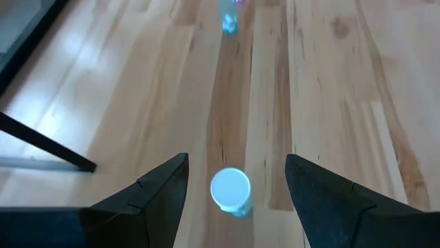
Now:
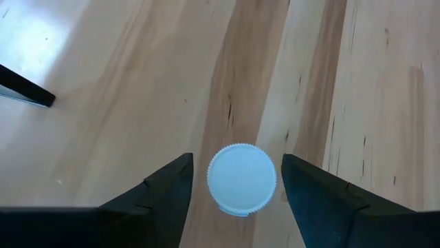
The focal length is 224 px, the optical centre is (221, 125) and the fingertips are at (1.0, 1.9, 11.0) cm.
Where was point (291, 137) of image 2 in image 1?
[267, 163]
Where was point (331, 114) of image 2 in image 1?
[292, 143]
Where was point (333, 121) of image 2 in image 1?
[295, 148]
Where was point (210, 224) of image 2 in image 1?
[221, 231]
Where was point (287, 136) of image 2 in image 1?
[264, 163]
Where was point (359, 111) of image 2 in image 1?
[311, 139]
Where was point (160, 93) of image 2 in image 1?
[171, 149]
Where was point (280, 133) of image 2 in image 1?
[259, 162]
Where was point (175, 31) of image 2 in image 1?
[176, 105]
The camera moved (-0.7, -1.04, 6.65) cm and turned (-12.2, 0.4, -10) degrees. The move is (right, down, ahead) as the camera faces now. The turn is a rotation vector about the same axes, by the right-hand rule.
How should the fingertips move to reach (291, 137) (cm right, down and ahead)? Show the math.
Match in image 1: (267, 163)
Lens distortion: small
Corrected for the turn = (267, 163) rotated by (12.2, -0.4, 10) degrees = (262, 122)
Parallax in x = 262 - 291 = -29 px
Pixels from centre = 262 - 221 = 41 px
Depth = (focal length × move right - pixels from centre × move ahead) / parallax = (224 × (-0.7) - 41 × 6.65) / (-29) = (-156.8 - 272.65) / (-29) = -429.45 / (-29) = 14.8 cm
Right of the camera = (x - centre x) × depth / focal length = (291 - 221) × 14.8 / 224 = 4.6 cm
Down from the camera = (y - centre y) × depth / focal length = (137 - 125) × 14.8 / 224 = 0.8 cm
Offset = (right, down, depth) - fingertips = (4.6, 0.8, 14.8) - (1.0, 1.9, 11.0) = (3.6, -1.1, 3.8) cm
Is that point where the fingertips would close? no
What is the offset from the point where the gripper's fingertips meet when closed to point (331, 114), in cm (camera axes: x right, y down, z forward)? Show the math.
Match in image 1: (292, 143)
Lens distortion: small
Corrected for the turn = (292, 143) rotated by (12.2, -0.4, 10) degrees = (290, 107)
Parallax in x = 290 - 331 = -41 px
Pixels from centre = 290 - 221 = 69 px
Depth = (focal length × move right - pixels from centre × move ahead) / parallax = (224 × (-0.7) - 69 × 6.65) / (-41) = (-156.8 - 458.85) / (-41) = -615.65 / (-41) = 15.0 cm
Right of the camera = (x - centre x) × depth / focal length = (331 - 221) × 15.0 / 224 = 7.4 cm
Down from the camera = (y - centre y) × depth / focal length = (114 - 125) × 15.0 / 224 = -0.7 cm
Offset = (right, down, depth) - fingertips = (7.4, -0.7, 15.0) - (1.0, 1.9, 11.0) = (6.4, -2.6, 4.0) cm
Is that point where the fingertips would close? no
